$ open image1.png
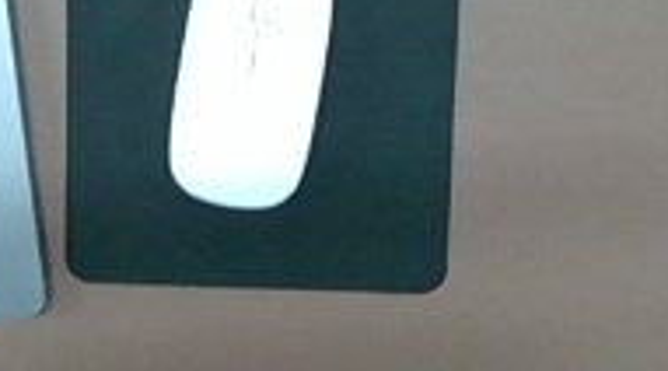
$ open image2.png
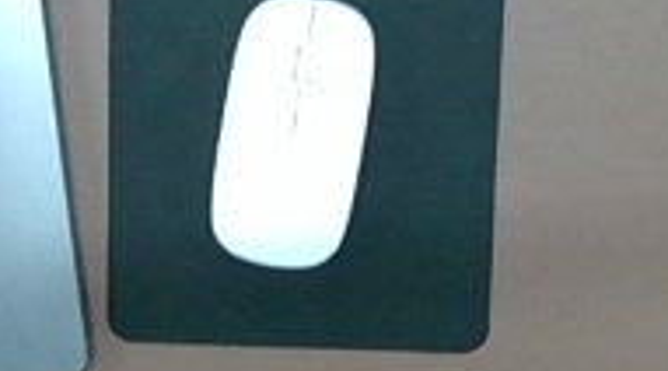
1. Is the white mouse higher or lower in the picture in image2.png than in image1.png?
lower
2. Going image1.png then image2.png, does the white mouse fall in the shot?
yes
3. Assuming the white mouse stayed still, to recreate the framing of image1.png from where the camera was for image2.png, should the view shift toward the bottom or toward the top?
toward the bottom
